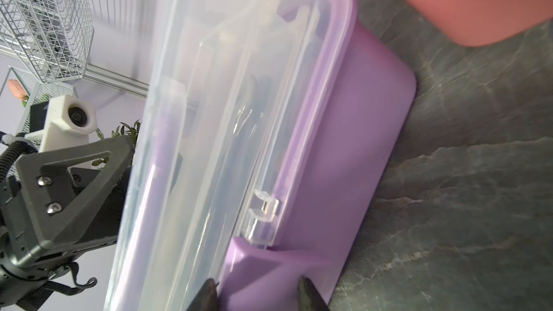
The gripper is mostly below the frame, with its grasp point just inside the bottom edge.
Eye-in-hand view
Q: The purple latch at (264, 265) is the target. How far do I shift sideways and vertically to align?
A: 0.3 centimeters to the right, 1.9 centimeters up
